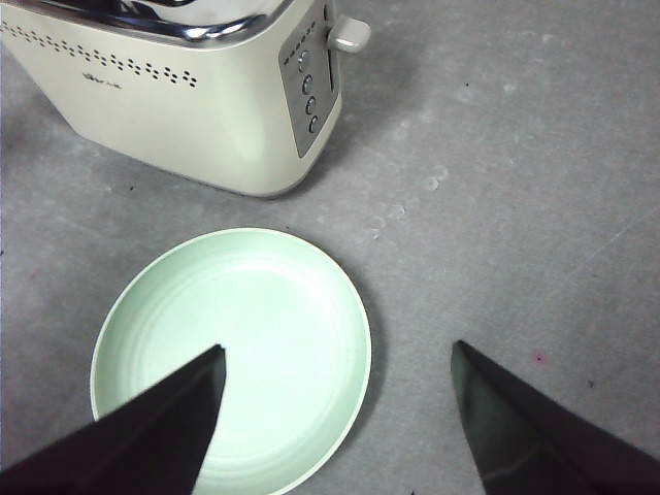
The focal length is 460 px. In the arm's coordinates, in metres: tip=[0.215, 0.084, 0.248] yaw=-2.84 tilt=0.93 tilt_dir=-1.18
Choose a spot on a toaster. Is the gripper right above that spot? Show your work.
Toaster: at (217, 92)
Spot straight below the gripper: (372, 466)
Gap right in the picture ≈ -0.088 m
Gap up in the picture ≈ 0.199 m
Picture right, in the arm's axes = (cos(yaw), sin(yaw)) = (cos(-2.84), sin(-2.84)) = (-0.955, -0.297)
Picture up, in the arm's axes = (-sin(yaw), cos(yaw)) = (0.297, -0.955)
Move = gap right × picture right + gap up × picture up = -0.088 × (-0.955, -0.297) + 0.199 × (0.297, -0.955) = (0.143, -0.164) m
New position = tip + move = (0.215, 0.084) + (0.143, -0.164) = (0.358, -0.080) m
Distance to move = √(0.143² + (-0.164)²) = 0.218 m
Lined up (within 0.02 m)? 0.218 ≥ 0.02, so no
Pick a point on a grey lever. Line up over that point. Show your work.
Grey lever: at (349, 35)
Spot straight below the gripper: (372, 466)
Gap right in the picture ≈ -0.004 m
Gap up in the picture ≈ 0.266 m
Picture right, in the arm's axes = (cos(yaw), sin(yaw)) = (cos(-2.84), sin(-2.84)) = (-0.955, -0.297)
Picture up, in the arm's axes = (-sin(yaw), cos(yaw)) = (0.297, -0.955)
Move = gap right × picture right + gap up × picture up = -0.004 × (-0.955, -0.297) + 0.266 × (0.297, -0.955) = (0.083, -0.253) m
New position = tip + move = (0.215, 0.084) + (0.083, -0.253) = (0.298, -0.169) m
Distance to move = √(0.083² + (-0.253)²) = 0.266 m
Lined up before the move (within 0.02 m)? 0.266 ≥ 0.02, so no
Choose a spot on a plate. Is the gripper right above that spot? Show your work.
Plate: at (258, 293)
Spot straight below the gripper: (372, 466)
Gap right in the picture ≈ -0.090 m
Gap up in the picture ≈ 0.126 m
Picture right, in the arm's axes = (cos(yaw), sin(yaw)) = (cos(-2.84), sin(-2.84)) = (-0.955, -0.297)
Picture up, in the arm's axes = (-sin(yaw), cos(yaw)) = (0.297, -0.955)
Move = gap right × picture right + gap up × picture up = -0.090 × (-0.955, -0.297) + 0.126 × (0.297, -0.955) = (0.123, -0.094) m
New position = tip + move = (0.215, 0.084) + (0.123, -0.094) = (0.338, -0.010) m
Distance to move = √(0.123² + (-0.094)²) = 0.155 m
Lined up (within 0.02 m)? 0.155 ≥ 0.02, so no
